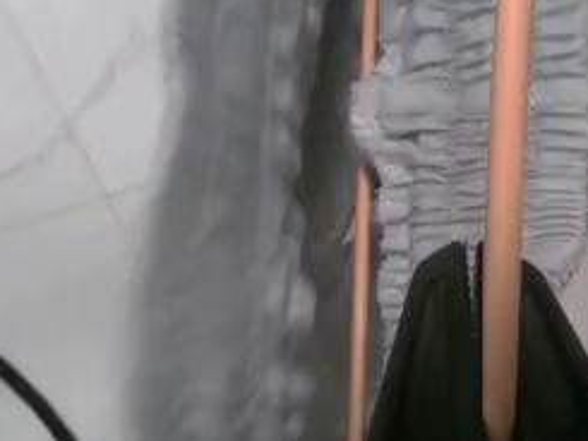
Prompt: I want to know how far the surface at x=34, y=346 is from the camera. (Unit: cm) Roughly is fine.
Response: 112

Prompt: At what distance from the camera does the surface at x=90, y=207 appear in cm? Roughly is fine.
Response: 126

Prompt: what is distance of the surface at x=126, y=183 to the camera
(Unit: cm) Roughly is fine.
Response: 129

